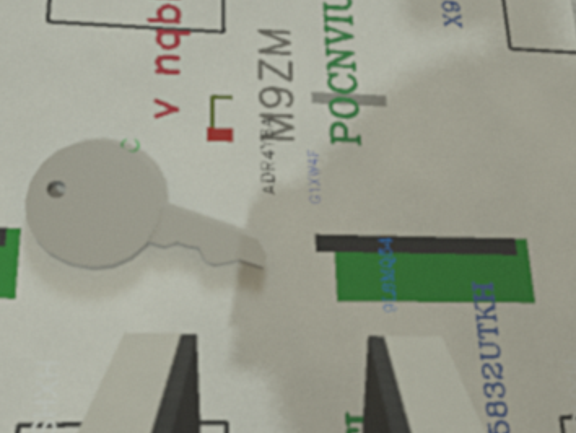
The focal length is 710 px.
What is the Euclidean distance between the book at pixel 7,344 and the key at pixel 117,212? [m] Number only.
0.035
is the surface at 51,41 behind the book at pixel 7,344 depth-wise
Yes or no?
yes
Estimate depth: the key at pixel 117,212. [m] Number only.
0.149
Are the camera and the surface at 290,91 separated by more than 0.11 m? Yes or no?
yes
Give me the depth of the surface at 355,275. [m] Number only.
0.155
